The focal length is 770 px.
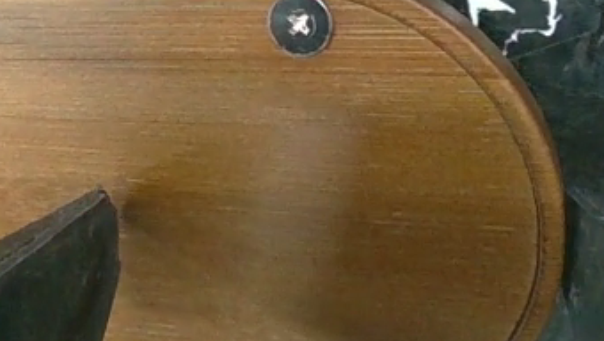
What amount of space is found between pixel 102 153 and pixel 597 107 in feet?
0.32

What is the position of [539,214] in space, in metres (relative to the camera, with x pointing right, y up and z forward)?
(0.041, -0.007, 0.132)

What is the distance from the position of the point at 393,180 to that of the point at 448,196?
0.033ft

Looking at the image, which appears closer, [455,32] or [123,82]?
[455,32]

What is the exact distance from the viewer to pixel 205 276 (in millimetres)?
157

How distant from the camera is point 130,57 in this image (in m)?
0.14

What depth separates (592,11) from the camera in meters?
0.14

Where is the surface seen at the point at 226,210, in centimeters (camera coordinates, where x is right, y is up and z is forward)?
(-1.4, -0.7, 15.0)

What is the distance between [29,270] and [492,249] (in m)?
0.08

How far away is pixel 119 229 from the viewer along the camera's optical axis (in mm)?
159

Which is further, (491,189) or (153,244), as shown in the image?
(153,244)

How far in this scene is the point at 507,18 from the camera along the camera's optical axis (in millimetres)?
149

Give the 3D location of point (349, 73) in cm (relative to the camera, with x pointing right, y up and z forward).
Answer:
(0.8, 1.7, 13.2)

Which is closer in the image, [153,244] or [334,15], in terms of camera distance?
[334,15]

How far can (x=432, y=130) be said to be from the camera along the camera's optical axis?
131 mm

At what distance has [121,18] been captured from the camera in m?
0.14

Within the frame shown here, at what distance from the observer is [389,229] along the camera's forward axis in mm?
141

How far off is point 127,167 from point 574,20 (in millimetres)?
92

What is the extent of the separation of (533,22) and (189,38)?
0.07 metres

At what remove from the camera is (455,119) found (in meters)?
0.13

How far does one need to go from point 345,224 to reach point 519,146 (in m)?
0.04
